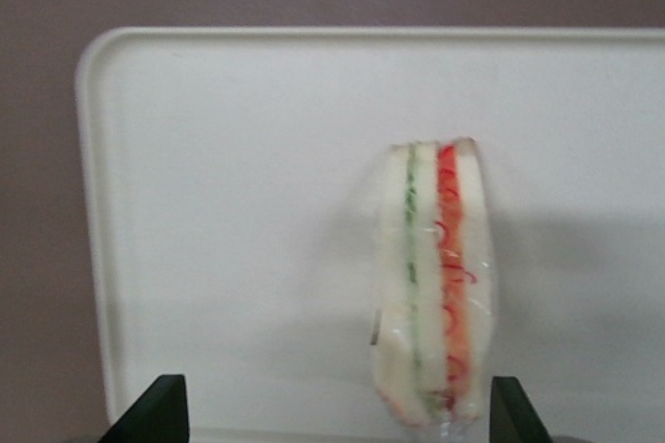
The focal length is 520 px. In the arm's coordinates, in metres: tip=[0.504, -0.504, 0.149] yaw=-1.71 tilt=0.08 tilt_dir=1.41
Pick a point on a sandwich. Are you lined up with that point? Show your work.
Sandwich: at (431, 306)
Spot straight below the gripper: (369, 300)
Gap right in the picture ~ 0.029 m
Gap up in the picture ~ 0.001 m
Picture right, in the arm's axes = (cos(yaw), sin(yaw)) = (cos(-1.71), sin(-1.71)) = (-0.139, -0.990)
Picture up, in the arm's axes = (-sin(yaw), cos(yaw)) = (0.990, -0.139)
Move = gap right * picture right + gap up * picture up = 0.029 * (-0.139, -0.990) + 0.001 * (0.990, -0.139) = (-0.003, -0.029) m
Target = tip + move = (0.504, -0.504) + (-0.003, -0.029) = (0.501, -0.533) m
Distance to move = sqrt((-0.003)**2 + (-0.029)**2) = 0.029 m
Lined up (within 0.02 m)? 0.029 >= 0.02, so no
